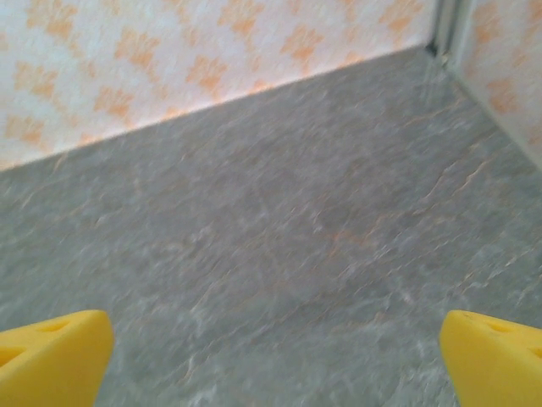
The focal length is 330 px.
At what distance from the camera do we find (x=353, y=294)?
0.950 feet

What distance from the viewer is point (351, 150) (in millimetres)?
384

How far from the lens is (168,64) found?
45.4cm

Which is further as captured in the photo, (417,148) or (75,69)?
(75,69)

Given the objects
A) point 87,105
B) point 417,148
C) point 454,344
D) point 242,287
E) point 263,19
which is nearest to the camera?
point 454,344

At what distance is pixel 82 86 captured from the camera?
17.91 inches

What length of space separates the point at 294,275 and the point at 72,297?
0.237 metres

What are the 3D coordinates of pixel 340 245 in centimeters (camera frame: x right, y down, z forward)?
(6.4, 4.3, 31.9)

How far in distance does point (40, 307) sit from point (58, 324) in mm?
343

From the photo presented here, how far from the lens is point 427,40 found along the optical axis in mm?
483

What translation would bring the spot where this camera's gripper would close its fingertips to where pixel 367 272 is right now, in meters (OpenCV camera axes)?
(0.083, 0.030, 0.205)

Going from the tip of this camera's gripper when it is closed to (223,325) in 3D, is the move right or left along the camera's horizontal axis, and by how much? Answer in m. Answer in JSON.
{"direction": "left", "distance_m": 0.047}

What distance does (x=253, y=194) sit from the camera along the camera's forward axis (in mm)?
377

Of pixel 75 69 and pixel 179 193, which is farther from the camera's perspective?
pixel 75 69

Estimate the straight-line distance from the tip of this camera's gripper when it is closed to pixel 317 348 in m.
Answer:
0.200

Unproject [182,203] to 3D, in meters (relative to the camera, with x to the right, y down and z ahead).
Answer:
(-0.108, 0.004, 0.390)

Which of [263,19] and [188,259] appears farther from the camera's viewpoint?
[263,19]

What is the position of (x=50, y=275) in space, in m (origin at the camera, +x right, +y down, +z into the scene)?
(-0.253, 0.084, 0.370)

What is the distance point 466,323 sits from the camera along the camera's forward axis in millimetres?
82

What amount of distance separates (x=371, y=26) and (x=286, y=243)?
343 mm

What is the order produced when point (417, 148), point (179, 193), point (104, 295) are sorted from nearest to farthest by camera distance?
1. point (104, 295)
2. point (417, 148)
3. point (179, 193)

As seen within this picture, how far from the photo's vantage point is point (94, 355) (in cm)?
8.6

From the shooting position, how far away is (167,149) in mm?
452

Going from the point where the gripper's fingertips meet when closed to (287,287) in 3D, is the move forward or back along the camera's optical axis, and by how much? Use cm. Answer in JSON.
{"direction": "forward", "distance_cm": 21.2}

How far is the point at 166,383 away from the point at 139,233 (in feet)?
0.545

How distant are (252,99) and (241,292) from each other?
28.5 centimetres

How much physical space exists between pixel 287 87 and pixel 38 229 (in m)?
0.380
